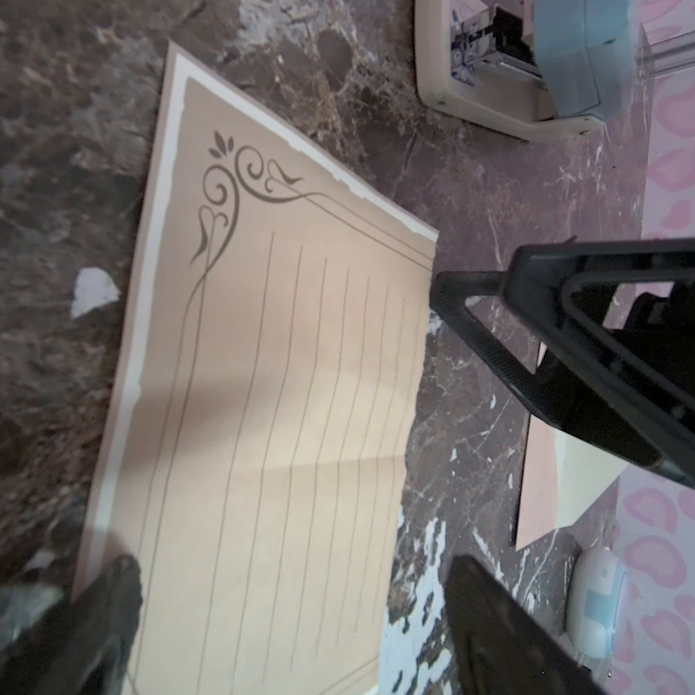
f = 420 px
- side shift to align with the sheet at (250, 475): left by 1 centimeter
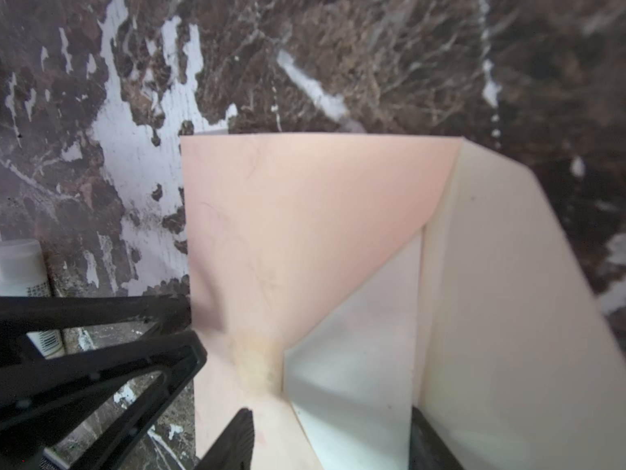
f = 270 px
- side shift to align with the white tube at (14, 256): left by 21 centimeters
